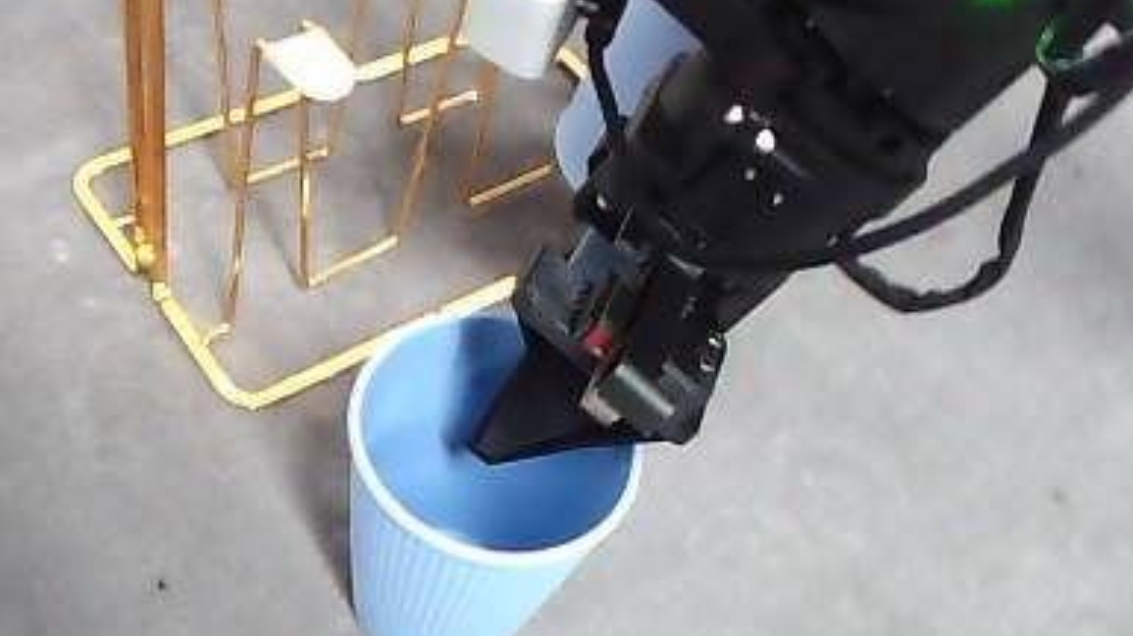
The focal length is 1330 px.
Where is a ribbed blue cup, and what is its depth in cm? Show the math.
Pixel: (428, 590)
Opposite edges: (353, 391), (551, 589)
Span in the image = sqrt((551 - 353)^2 + (589 - 391)^2) = 280 px
True span: about 7.9 cm
Depth = focal length * true span / span in the image = 1330 * 7.9 / 280 = 37.5 cm
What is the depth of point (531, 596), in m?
0.384
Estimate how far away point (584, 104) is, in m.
0.519
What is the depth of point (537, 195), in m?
0.572
